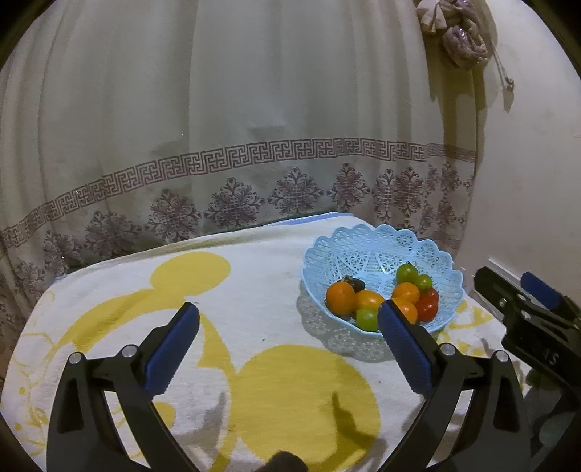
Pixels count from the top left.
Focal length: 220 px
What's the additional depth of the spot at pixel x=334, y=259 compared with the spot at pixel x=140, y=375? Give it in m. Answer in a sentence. From the camera, the spot at pixel x=334, y=259 is more distant than the spot at pixel x=140, y=375 by 0.271 m.
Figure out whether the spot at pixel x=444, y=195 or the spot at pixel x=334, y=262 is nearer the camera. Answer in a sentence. Between the spot at pixel x=334, y=262 and the spot at pixel x=444, y=195, the one that comes first in depth is the spot at pixel x=334, y=262.
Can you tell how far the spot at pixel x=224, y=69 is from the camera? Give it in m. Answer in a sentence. The estimated depth of the spot at pixel x=224, y=69 from the camera is 0.352 m.
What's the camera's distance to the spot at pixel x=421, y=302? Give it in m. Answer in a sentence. From the lens, the spot at pixel x=421, y=302 is about 0.220 m away.
